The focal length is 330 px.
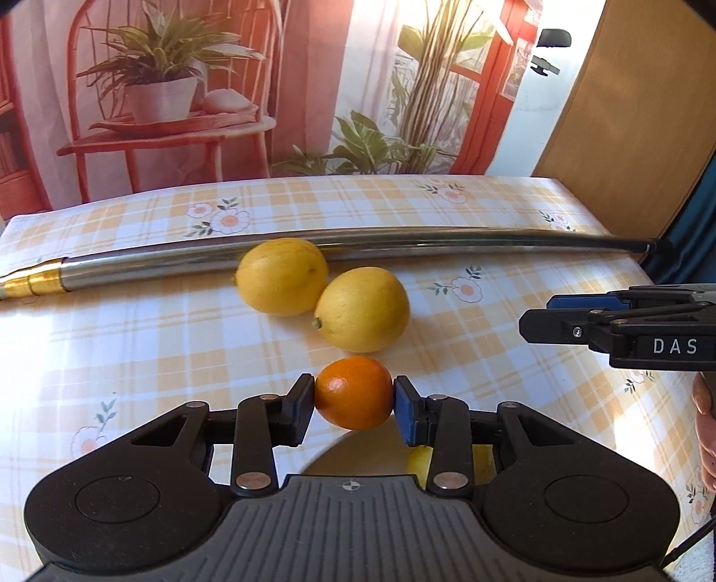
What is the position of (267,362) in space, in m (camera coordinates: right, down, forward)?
(-0.056, 0.040, 0.216)

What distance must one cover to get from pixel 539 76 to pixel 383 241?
0.859 meters

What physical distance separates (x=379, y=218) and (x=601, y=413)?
0.958 feet

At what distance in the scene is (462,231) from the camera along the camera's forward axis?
0.983 feet

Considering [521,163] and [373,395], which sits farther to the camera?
[521,163]

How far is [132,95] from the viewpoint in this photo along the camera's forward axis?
1.375 feet

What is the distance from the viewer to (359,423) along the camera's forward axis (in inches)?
5.31

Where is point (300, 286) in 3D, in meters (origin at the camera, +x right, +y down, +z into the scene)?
(-0.032, -0.011, 0.211)

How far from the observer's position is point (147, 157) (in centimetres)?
52.9

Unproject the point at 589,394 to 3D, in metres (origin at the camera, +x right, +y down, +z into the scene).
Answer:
(0.214, 0.082, 0.237)

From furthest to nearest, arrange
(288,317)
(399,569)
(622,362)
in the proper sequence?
(288,317)
(622,362)
(399,569)

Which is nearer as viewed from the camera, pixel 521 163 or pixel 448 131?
pixel 448 131

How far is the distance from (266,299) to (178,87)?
511 millimetres

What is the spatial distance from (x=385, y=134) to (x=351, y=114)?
0.276 ft

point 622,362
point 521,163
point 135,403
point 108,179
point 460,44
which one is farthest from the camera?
point 521,163

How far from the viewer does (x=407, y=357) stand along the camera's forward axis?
238mm

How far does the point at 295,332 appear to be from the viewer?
0.770ft

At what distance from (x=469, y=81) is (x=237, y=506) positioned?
0.730 m

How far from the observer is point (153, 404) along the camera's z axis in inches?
7.12

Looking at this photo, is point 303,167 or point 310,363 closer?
point 310,363

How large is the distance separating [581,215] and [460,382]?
0.439m

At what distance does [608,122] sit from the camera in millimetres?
413

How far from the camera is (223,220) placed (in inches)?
11.81
